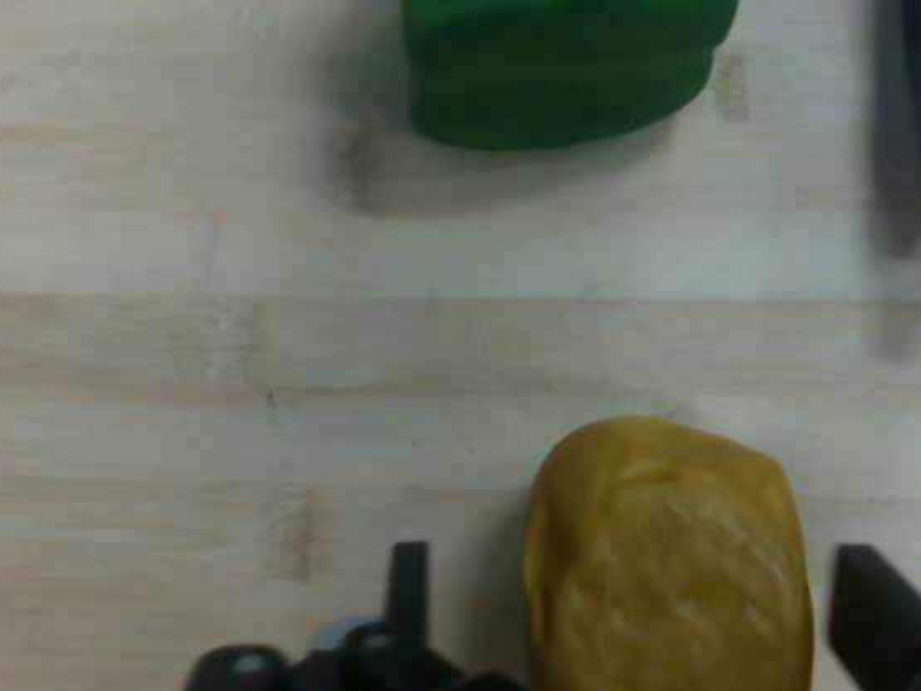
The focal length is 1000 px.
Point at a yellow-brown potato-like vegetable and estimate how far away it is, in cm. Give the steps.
Pixel: (668, 581)
Opposite edges: (523, 577), (805, 573)
Size in pixels = √((805 − 523)² + (577 − 573)²) = 282 px
True size ≈ 5.2 cm
Distance = focal length × true size / size in pixels = 1000 × 5.2 / 282 = 18.4 cm
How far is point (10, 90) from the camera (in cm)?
26.9
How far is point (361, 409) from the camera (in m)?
0.244
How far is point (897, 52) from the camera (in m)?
0.260
